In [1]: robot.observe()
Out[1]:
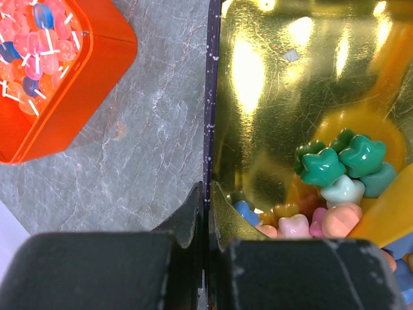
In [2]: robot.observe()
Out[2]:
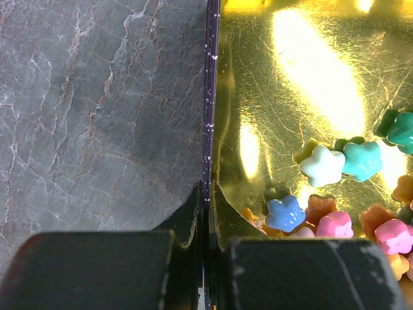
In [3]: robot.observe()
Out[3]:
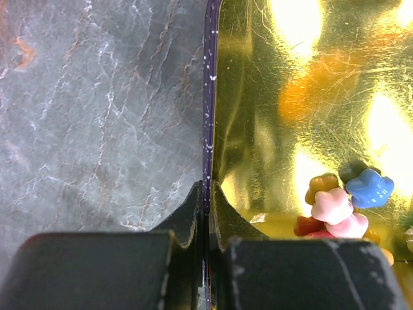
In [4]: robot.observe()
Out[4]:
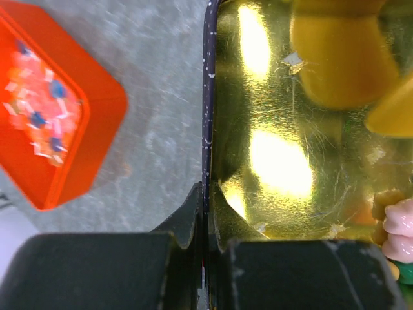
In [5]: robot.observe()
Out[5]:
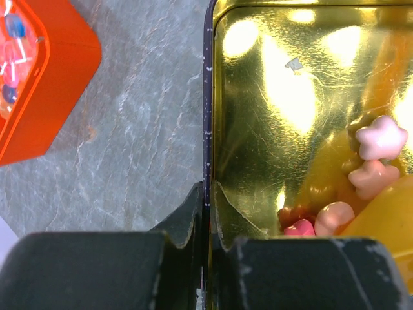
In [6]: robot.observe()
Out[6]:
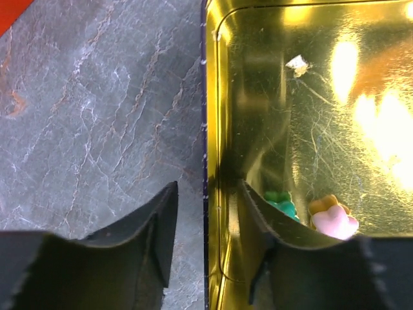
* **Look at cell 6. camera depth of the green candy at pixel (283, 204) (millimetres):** 151
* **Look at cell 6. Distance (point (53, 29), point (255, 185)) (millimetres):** 153
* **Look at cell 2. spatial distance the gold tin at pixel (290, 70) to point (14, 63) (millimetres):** 150
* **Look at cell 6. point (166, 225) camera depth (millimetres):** 108
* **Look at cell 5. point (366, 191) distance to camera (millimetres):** 162
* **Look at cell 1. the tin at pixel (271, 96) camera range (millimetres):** 165
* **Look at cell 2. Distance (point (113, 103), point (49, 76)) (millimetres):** 36
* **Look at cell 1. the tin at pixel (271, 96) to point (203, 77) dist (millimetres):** 72
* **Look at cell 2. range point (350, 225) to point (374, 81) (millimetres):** 86
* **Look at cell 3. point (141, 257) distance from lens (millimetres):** 32
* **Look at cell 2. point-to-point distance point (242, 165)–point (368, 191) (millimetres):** 83
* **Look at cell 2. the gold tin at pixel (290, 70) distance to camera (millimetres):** 139
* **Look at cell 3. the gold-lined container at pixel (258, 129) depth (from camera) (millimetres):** 149
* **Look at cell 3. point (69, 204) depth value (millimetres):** 204
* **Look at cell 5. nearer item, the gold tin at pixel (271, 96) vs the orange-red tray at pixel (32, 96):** gold tin
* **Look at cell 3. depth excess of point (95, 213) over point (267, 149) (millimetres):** 52
